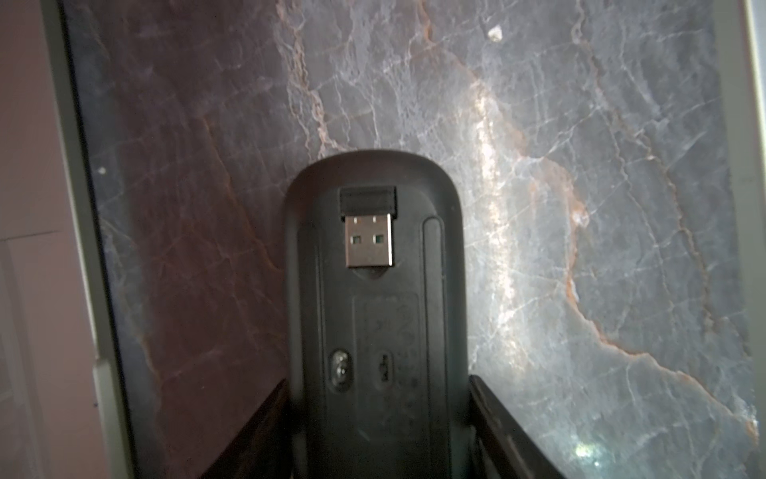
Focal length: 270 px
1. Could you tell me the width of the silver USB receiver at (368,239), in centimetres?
about 1.3cm
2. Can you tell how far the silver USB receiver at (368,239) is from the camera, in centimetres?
about 7.1cm
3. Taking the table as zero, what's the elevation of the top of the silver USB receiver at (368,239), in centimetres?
about 2.6cm
